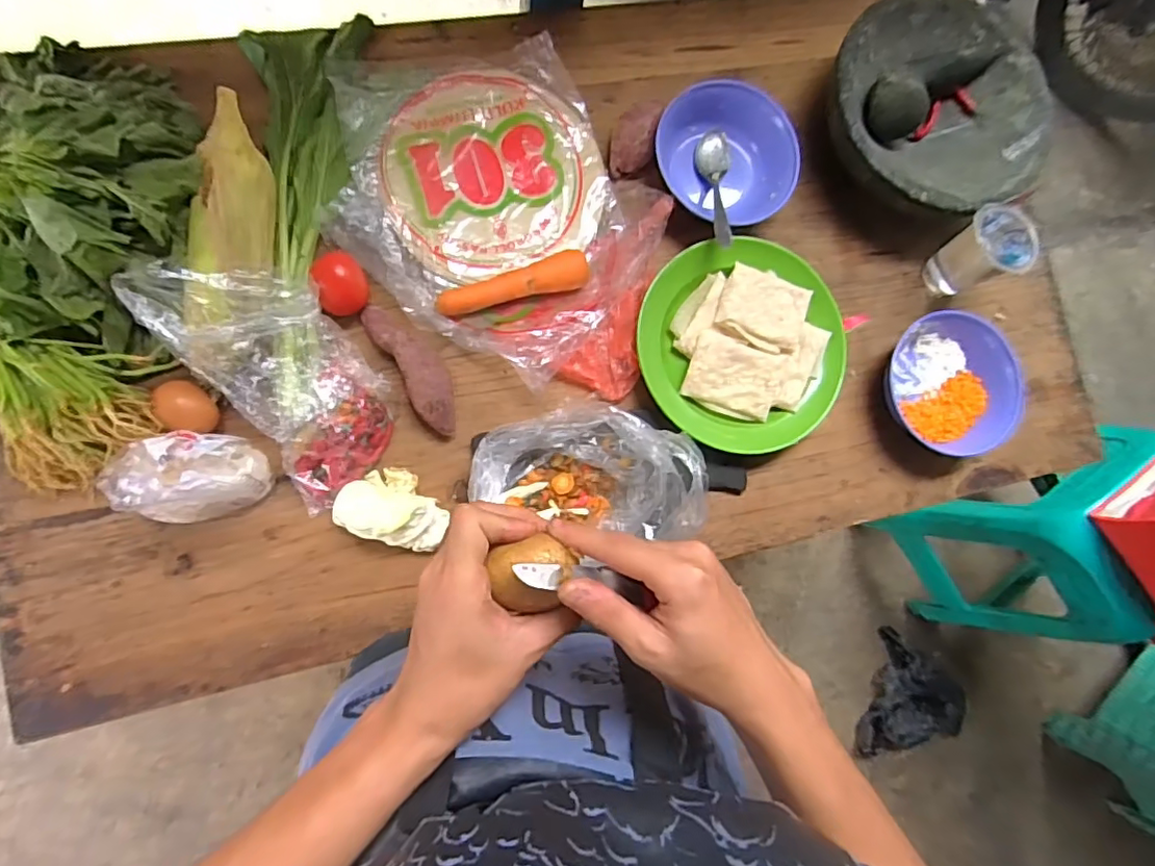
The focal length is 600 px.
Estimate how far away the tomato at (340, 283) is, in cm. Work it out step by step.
Edges: (330, 251), (351, 317)
Physical size across the line of sight: about 6.2 cm
Apparent size = sqrt((351 - 330)^2 + (317 - 251)^2) = 69 px
Depth = focal length * physical size / apparent size = 600 * 6.2 / 69 = 53.9 cm
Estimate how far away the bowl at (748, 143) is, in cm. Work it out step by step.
Edges: (732, 80), (732, 227)
Physical size across the line of sight: about 15.4 cm
Apparent size = 227 - 80 = 147 px
Depth = focal length * physical size / apparent size = 600 * 15.4 / 147 = 62.9 cm
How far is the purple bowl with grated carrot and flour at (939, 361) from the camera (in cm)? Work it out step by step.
Edges: (956, 310), (956, 458)
Physical size across the line of sight: about 15.8 cm
Apparent size = 458 - 310 = 148 px
Depth = focal length * physical size / apparent size = 600 * 15.8 / 148 = 64.1 cm
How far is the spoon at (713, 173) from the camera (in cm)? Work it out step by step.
Edges: (716, 131), (719, 245)
Physical size across the line of sight: about 11.5 cm
Apparent size = sqrt((719 - 716)^2 + (245 - 131)^2) = 114 px
Depth = focal length * physical size / apparent size = 600 * 11.5 / 114 = 60.5 cm
